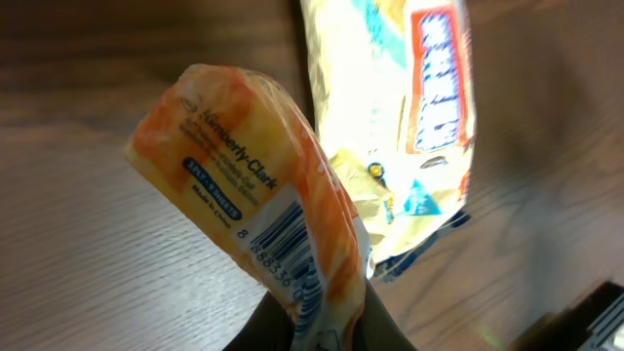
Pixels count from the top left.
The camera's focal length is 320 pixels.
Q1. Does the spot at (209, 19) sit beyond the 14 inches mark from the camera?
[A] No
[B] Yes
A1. A

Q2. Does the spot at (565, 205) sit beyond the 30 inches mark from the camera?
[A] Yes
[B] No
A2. B

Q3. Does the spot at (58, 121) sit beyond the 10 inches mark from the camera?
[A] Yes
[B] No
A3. B

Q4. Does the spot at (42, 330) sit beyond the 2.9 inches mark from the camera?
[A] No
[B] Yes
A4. B

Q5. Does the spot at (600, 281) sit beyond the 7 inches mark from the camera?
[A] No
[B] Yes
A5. B

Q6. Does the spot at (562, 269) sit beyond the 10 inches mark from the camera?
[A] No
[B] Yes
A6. B

